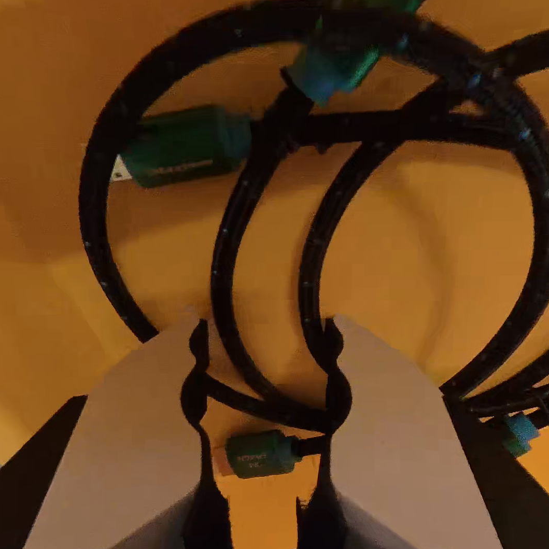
Estimate how far from the lens the spot at x=184, y=508 is. Tell me briefly.
=> 6.3cm or so.
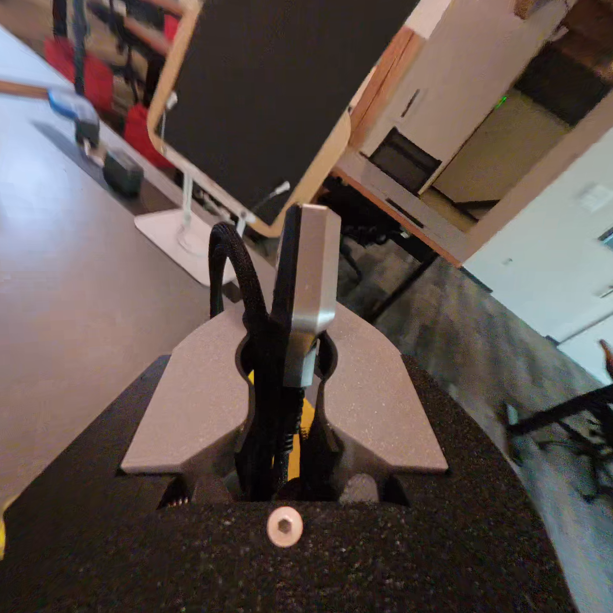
Estimate how far from the lens the spot at x=511, y=427 is. Tell me briefly.
=> 217.6cm or so.
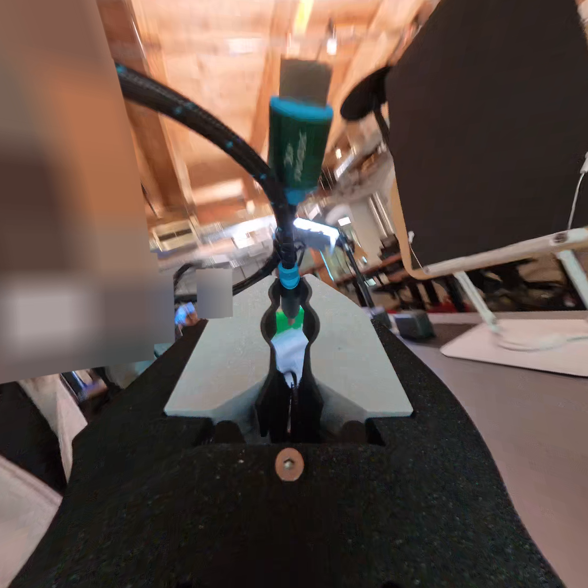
Estimate how far from the lens the spot at x=291, y=434 is. Tell me briefly.
=> 16.8cm or so.
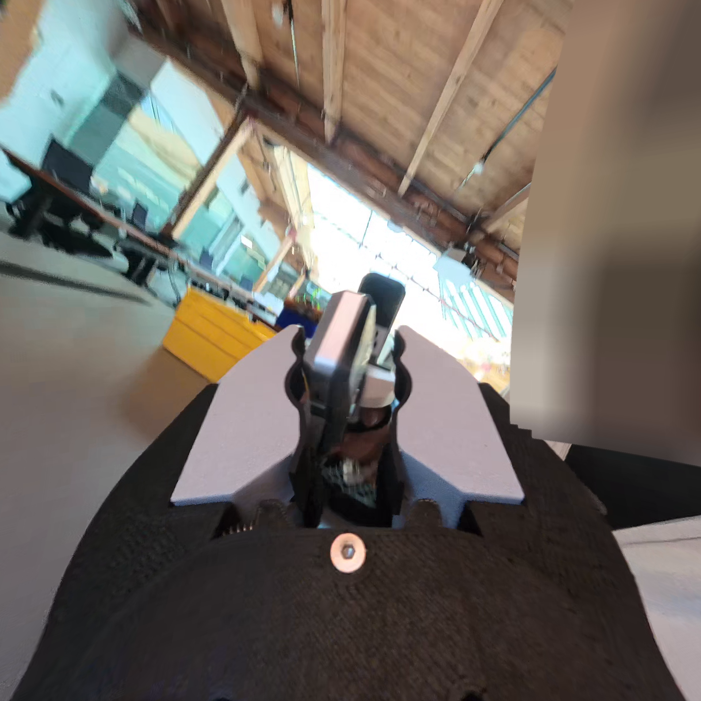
Estimate how far from the lens the spot at x=270, y=482 is. Tell me briefly.
=> 6.6cm or so.
